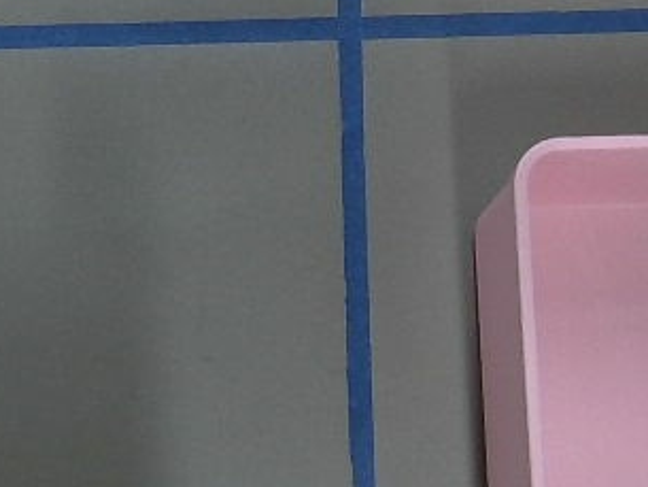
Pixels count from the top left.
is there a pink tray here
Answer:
yep
